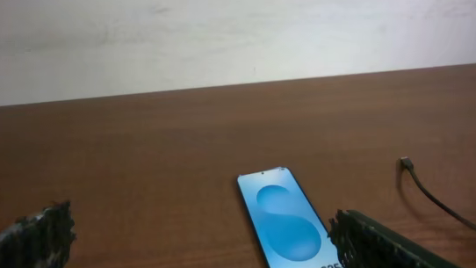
- the phone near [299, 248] distance along gripper axis: 13.7 centimeters
- hand-cam up/down offset from the gripper's centerline to the phone: down 17.6 centimeters
- the phone lateral offset from the gripper axis: right 9.5 centimeters
